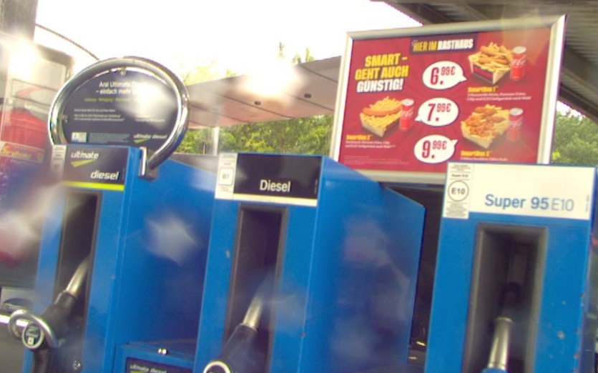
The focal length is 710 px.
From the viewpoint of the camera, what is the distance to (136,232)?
1398 millimetres

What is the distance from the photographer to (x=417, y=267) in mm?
1594

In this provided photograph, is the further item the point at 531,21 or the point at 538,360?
the point at 538,360

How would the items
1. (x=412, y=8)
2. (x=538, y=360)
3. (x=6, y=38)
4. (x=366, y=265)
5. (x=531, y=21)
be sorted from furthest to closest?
1. (x=538, y=360)
2. (x=6, y=38)
3. (x=412, y=8)
4. (x=531, y=21)
5. (x=366, y=265)

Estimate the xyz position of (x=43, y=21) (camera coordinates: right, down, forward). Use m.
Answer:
(-0.73, -0.45, 1.97)

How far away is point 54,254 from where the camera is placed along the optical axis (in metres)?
1.86

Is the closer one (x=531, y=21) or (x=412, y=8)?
(x=531, y=21)

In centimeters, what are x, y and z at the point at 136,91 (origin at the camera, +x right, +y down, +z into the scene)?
(-33, -19, 142)

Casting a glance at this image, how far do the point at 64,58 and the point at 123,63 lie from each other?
57 cm

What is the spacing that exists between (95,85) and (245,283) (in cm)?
67

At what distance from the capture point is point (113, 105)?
4.33 ft

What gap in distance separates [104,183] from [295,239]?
16.6 inches

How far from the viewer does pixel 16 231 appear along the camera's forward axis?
177 cm

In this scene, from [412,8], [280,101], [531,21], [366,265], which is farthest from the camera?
[280,101]

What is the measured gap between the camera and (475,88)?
1.33 metres

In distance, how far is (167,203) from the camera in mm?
1353

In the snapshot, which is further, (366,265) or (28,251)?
(28,251)

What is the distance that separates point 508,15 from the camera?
1.38m

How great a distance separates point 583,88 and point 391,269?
0.48 metres

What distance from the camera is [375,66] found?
61.0 inches

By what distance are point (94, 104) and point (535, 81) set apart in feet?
2.81

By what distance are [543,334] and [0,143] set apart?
5.58ft

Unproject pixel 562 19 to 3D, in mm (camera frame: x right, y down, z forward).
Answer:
(461, -281, 1338)
